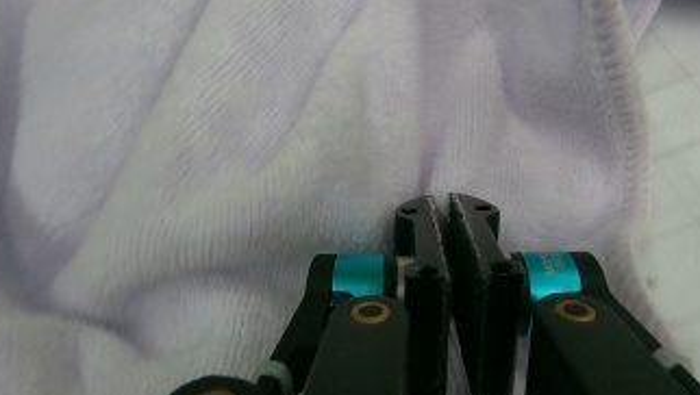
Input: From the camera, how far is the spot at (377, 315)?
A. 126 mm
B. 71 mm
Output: B.
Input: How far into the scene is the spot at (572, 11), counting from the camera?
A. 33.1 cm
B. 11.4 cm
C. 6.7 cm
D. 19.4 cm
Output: B.
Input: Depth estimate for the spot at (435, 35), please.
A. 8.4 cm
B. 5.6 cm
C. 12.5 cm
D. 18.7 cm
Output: C.
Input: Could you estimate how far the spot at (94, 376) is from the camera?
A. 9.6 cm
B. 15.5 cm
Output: A.
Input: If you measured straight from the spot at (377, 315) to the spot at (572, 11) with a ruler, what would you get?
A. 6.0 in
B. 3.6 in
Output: B.
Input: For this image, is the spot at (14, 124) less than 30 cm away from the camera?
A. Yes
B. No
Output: A.
